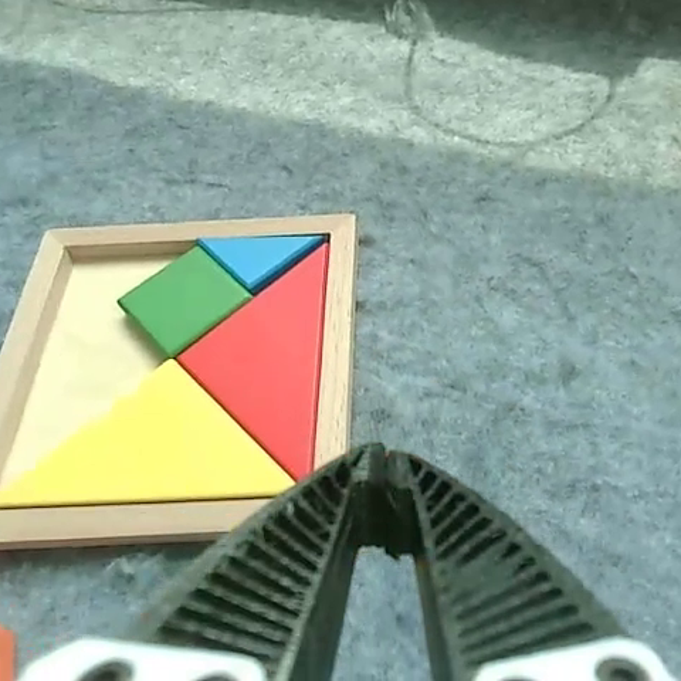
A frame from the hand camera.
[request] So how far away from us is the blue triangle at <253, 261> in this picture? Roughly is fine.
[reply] 9 in
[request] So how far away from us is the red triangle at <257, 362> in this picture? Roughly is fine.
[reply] 8 in
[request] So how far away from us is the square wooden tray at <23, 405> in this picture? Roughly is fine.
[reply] 8 in
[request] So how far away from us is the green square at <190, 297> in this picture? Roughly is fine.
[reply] 9 in
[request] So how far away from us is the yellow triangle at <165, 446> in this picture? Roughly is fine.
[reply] 8 in
